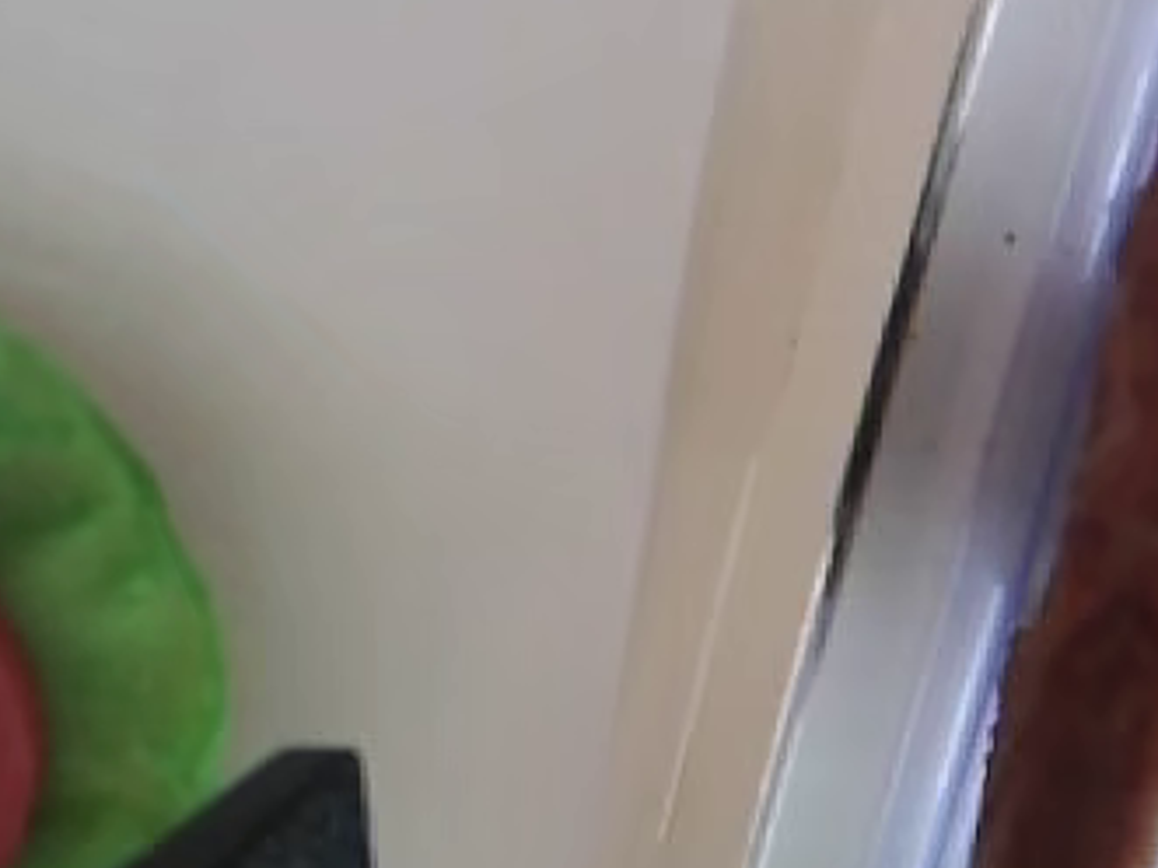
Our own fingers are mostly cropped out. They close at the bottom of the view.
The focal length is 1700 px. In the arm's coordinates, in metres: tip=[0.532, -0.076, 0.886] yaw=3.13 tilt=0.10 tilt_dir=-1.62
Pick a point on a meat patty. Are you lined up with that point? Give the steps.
Meat patty: pixel (1110, 666)
Going straight down, the gripper lands at: (823, 491)
Error right in the image ≈ 0.021 m
Error up in the image ≈ 0.010 m (as if seen from straight overhead; perspective puts the point's pixel below the landing spot)
Image right, in the arm's axes = (cos(yaw), sin(yaw)) = (cos(3.13), sin(3.13)) = (-1.000, 0.012)
Image up, in the arm's axes = (-sin(yaw), cos(yaw)) = (-0.012, -1.000)
Move = error right × image right + error up × image up = 0.021 × (-1.000, 0.012) + 0.010 × (-0.012, -1.000) = (-0.021, -0.010) m
Target = tip + move = (0.532, -0.076) + (-0.021, -0.010) = (0.511, -0.086) m
Distance to move = √((-0.021)² + (-0.010)²) = 0.023 m
Lined up (within 0.02 m)? 0.023 ≥ 0.02, so no
